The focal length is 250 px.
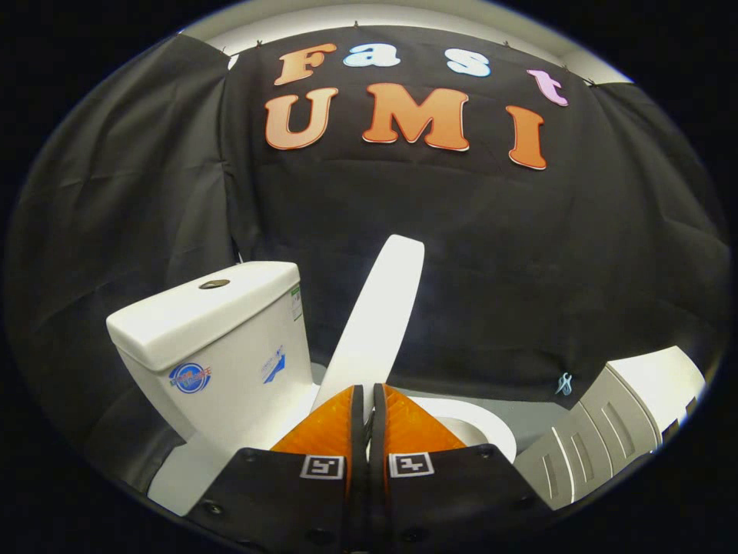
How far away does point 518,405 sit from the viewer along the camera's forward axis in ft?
3.386

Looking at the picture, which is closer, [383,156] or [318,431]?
[318,431]

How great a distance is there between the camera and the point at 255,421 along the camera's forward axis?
1.074 feet

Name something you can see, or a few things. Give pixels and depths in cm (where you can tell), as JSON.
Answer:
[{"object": "toilet lid", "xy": [379, 315]}, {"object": "tank", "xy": [214, 346], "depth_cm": 25.7}]

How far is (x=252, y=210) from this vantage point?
3.529 ft

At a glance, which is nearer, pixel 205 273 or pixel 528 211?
pixel 528 211

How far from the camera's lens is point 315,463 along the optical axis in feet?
0.201

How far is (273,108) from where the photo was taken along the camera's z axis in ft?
2.857

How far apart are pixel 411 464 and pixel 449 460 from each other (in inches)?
0.53

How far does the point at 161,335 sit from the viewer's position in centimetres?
18.1

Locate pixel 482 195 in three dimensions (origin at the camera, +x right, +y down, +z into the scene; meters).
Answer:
(0.429, -0.361, 0.845)

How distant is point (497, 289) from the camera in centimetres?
95.6

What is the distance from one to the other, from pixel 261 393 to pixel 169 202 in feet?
3.066

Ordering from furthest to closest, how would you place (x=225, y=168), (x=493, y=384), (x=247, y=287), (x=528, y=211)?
(x=493, y=384), (x=225, y=168), (x=528, y=211), (x=247, y=287)

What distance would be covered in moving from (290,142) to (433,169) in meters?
0.621

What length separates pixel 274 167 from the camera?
3.215 ft

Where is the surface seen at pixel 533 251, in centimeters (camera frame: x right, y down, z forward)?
(66.6, -12.4, 86.6)

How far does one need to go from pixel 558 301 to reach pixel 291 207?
1283 millimetres
